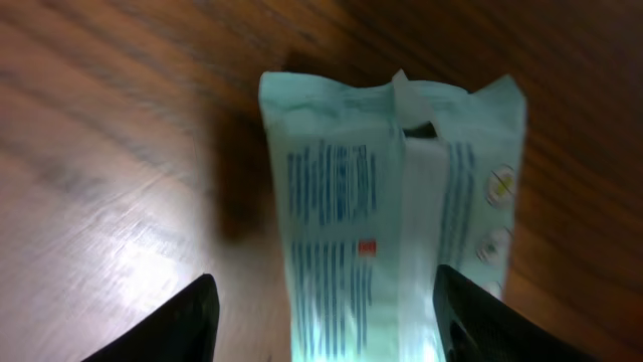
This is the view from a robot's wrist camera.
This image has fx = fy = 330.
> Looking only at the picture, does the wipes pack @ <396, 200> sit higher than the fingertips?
yes
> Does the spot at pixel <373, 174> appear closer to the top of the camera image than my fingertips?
yes
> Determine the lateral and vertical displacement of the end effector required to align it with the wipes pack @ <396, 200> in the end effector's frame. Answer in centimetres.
2.4 centimetres to the right, 2.3 centimetres up
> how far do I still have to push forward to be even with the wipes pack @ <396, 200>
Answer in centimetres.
1.9 centimetres
